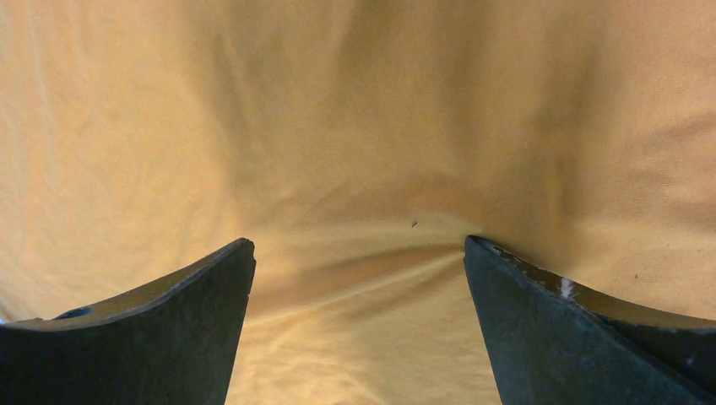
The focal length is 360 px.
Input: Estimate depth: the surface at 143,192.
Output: Roughly 0.212 meters.
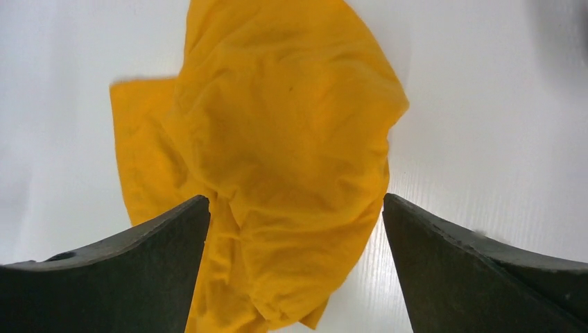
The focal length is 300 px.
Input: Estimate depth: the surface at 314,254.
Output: Roughly 0.279 meters.
